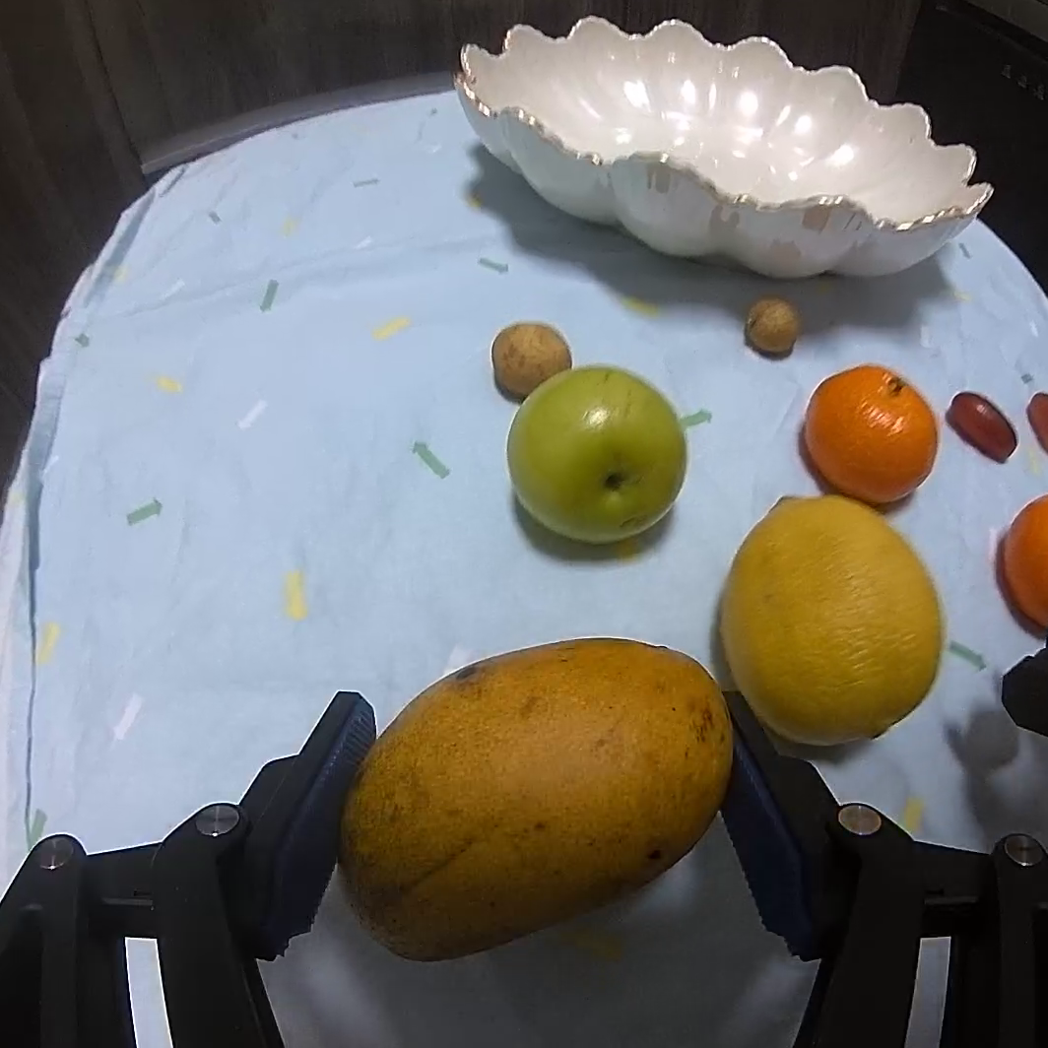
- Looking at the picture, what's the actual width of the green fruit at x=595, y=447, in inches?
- About 1.8 inches, judging by the image.
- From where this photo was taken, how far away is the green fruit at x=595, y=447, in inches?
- Estimated at 5.7 inches.
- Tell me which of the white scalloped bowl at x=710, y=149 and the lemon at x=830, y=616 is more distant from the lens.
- The white scalloped bowl is deeper.
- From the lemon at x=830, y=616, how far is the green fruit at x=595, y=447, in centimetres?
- Somewhere around 6.7 centimetres.
